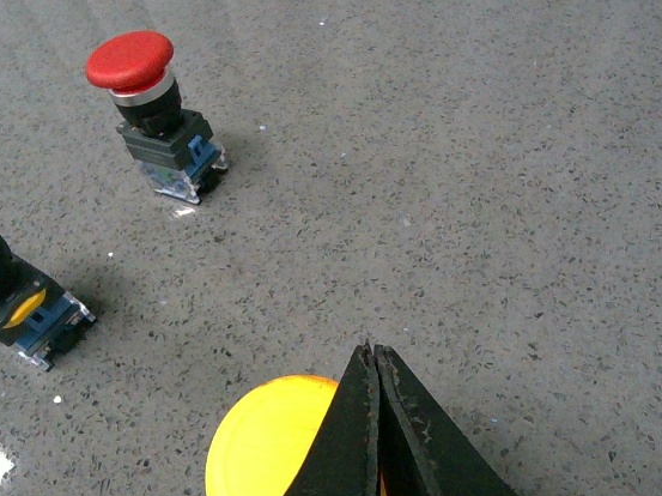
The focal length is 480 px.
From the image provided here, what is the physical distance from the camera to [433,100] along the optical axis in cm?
25.5

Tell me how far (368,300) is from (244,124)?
0.133 m

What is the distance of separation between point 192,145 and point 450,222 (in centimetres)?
12.1

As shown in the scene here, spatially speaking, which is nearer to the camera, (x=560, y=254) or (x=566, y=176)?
(x=560, y=254)

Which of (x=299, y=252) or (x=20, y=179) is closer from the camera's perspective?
(x=299, y=252)

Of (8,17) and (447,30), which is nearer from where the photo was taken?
(447,30)

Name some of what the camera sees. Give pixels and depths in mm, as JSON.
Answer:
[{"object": "yellow cap", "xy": [260, 453], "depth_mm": 89}]

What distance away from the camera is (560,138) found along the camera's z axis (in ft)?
0.744

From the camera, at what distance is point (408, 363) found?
172 millimetres

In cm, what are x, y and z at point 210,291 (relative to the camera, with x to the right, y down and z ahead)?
(-5.2, 1.9, 20.1)

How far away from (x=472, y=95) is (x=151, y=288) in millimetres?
187

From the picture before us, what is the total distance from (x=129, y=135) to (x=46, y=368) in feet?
0.345

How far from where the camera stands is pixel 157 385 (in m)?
0.179

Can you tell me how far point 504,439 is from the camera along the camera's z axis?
0.153 metres

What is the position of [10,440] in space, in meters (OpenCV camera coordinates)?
(-0.121, 0.072, 0.173)

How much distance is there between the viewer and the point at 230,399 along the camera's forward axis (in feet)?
0.562

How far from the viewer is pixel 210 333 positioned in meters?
0.189

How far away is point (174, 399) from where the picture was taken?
0.175 metres
